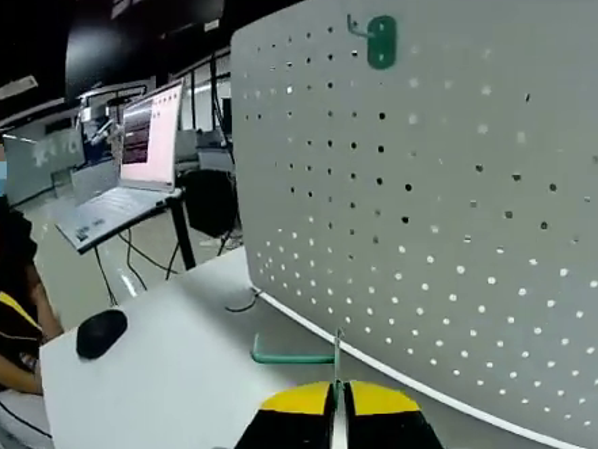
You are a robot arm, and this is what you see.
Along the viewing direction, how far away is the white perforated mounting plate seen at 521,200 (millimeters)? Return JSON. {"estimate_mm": 141}
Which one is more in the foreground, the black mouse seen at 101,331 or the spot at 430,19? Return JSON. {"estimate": "spot at 430,19"}
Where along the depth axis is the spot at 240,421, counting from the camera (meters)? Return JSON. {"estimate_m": 0.232}
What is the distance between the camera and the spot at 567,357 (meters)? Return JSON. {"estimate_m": 0.126}
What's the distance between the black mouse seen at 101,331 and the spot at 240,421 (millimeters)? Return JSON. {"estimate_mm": 251}
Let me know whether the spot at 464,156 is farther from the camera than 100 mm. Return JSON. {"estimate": true}
